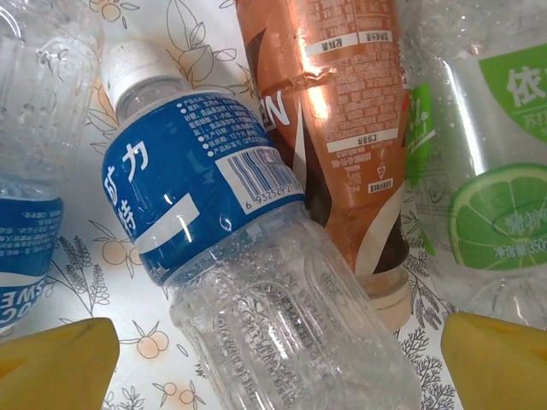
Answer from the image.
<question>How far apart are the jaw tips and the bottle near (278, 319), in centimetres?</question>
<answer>Approx. 0.5 centimetres.</answer>
